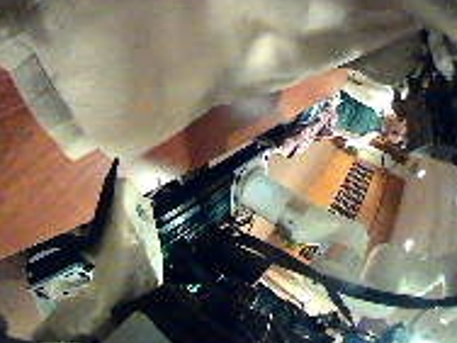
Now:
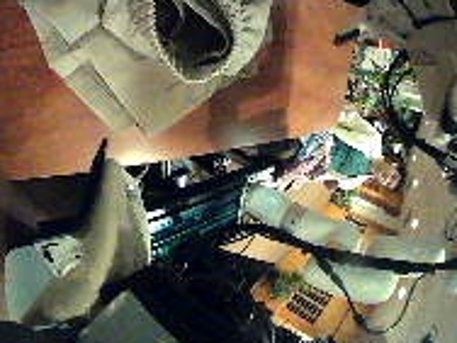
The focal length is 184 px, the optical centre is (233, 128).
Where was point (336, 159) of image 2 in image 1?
[344, 117]
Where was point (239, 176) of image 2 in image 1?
[225, 172]
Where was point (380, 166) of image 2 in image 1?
[389, 124]
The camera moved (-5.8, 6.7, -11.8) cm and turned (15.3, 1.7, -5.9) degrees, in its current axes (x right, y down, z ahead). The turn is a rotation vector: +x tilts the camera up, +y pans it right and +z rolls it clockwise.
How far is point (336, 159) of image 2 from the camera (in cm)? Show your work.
Same point in image 1: (344, 117)
Lens distortion: too large to triangulate
Depth ≈ 117.6 cm
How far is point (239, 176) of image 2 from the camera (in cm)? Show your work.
Same point in image 1: (225, 172)
Lens distortion: small
With the camera's turn undone = (225, 172) rotated by (-15.3, -1.7, 5.9) degrees = (211, 227)
Shift in y = 227 - 176 = 51 px
Pixels from centre = 227 - 128 = 99 px
Depth = (focal length × move down - pixels from centre × move ahead) / shift = (184 × 6.7 - 99 × (-11.8)) / 51 = (1232.8 - (-1168.2)) / 51 = 2401 / 51 = 47.1 cm
